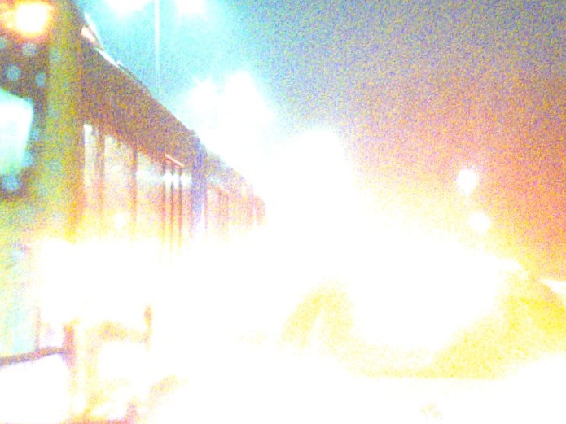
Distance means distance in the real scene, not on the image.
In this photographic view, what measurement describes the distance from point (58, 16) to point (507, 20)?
388 cm

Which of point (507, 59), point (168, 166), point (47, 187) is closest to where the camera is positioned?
point (507, 59)

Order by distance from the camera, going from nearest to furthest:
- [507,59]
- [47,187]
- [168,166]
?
[507,59] < [47,187] < [168,166]

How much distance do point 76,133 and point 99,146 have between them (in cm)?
48

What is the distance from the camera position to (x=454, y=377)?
5.09 metres

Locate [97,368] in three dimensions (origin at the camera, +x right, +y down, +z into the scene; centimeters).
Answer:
(-123, 100, 888)

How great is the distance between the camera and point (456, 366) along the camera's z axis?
5.14 meters

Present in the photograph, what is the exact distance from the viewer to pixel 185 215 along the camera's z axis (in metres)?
13.8

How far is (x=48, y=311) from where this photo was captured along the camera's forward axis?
27.0 feet

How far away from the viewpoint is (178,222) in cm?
1300

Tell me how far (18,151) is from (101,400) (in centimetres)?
181

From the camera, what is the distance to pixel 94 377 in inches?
349

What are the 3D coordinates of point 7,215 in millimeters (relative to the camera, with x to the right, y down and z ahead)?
(-1673, 23, 8213)

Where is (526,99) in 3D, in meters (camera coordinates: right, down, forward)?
(0.97, -0.43, 5.20)

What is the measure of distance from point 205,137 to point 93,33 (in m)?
7.41

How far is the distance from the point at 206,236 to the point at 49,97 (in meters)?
7.93

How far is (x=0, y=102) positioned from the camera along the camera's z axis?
8.24m

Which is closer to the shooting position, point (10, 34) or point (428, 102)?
point (428, 102)

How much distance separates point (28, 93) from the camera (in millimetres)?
8274

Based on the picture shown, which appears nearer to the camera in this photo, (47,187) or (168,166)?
(47,187)

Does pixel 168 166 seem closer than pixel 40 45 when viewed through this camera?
No

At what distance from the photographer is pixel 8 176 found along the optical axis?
8241 millimetres

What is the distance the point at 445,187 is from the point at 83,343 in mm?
3863
